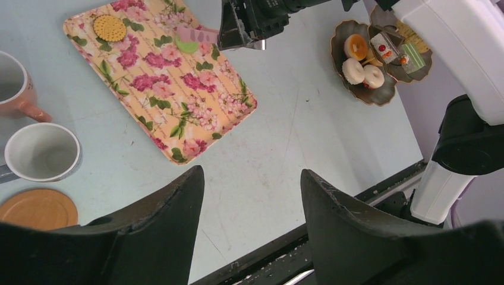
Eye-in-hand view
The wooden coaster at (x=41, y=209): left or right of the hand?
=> left
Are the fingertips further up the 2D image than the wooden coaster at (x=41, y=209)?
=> yes
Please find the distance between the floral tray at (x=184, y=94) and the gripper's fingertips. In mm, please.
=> 359 millimeters
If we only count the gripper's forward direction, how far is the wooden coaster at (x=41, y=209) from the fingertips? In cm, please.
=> 6.8 centimeters
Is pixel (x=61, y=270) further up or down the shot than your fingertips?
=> down
